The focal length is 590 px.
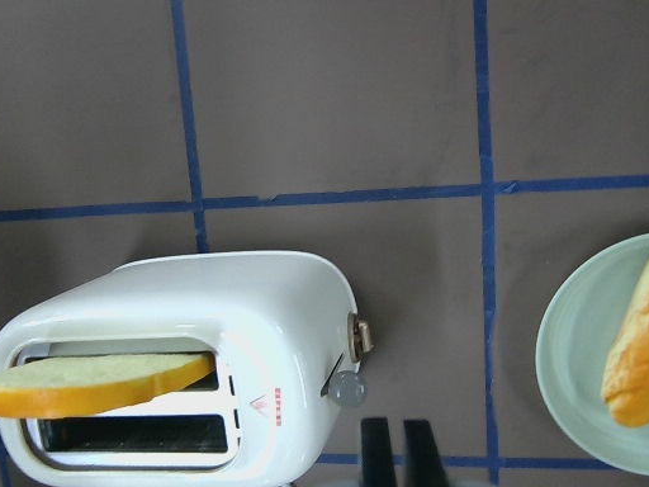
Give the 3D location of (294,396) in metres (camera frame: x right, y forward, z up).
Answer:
(-0.018, 0.351, -0.091)

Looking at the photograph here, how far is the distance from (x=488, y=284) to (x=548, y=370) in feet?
0.272

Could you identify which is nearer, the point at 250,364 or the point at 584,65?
the point at 250,364

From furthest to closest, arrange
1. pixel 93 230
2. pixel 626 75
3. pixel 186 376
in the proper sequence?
pixel 93 230
pixel 626 75
pixel 186 376

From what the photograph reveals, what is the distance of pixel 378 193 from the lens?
48.0 centimetres

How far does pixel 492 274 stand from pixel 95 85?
0.372m

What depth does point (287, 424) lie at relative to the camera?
13.92 inches

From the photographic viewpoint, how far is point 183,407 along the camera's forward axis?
0.371m

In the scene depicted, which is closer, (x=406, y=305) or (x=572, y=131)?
(x=572, y=131)

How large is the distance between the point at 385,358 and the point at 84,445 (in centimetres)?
24.1

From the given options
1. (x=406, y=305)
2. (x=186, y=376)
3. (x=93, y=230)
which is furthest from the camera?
(x=93, y=230)

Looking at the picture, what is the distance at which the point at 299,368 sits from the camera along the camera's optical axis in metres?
0.353

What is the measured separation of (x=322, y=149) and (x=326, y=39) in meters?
0.086

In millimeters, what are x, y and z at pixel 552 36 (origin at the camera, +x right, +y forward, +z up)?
(171, 431, 156)

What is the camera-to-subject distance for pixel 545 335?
18.01 inches

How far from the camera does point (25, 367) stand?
0.346m

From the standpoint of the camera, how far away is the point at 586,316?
0.458m

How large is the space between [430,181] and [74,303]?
27.6 centimetres

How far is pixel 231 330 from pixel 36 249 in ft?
0.969

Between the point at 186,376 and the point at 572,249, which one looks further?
the point at 572,249

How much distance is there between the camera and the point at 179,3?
1.586 feet

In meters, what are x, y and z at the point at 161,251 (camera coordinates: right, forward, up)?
(-0.144, 0.529, -0.007)

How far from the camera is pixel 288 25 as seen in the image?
1.539ft
